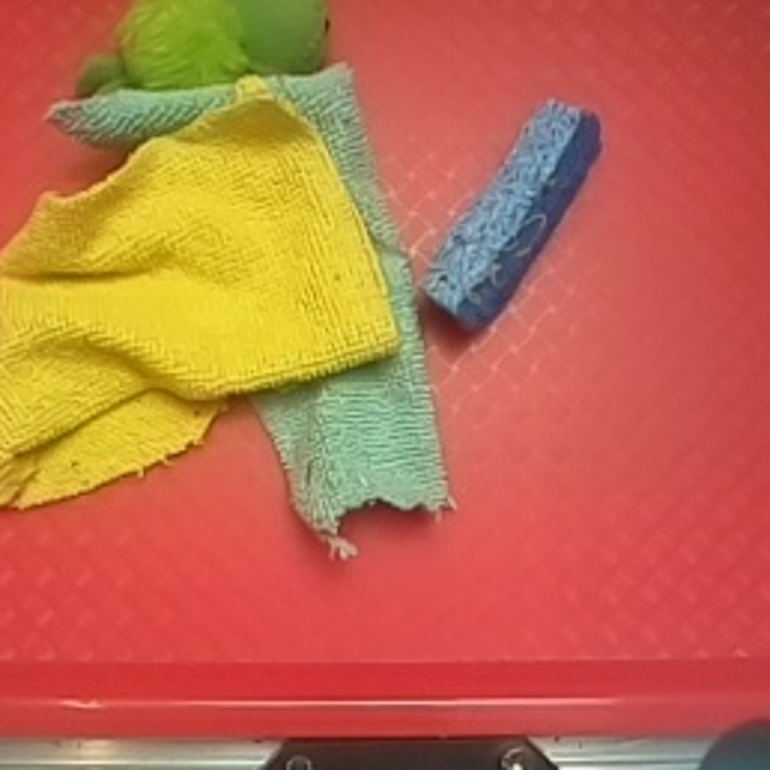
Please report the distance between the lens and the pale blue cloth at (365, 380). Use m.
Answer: 0.275
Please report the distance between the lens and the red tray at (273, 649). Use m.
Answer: 0.279
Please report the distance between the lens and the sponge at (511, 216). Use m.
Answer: 0.268
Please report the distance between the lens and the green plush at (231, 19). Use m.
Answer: 0.275
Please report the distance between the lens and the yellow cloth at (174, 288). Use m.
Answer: 0.278
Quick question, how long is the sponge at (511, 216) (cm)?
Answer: 6.9
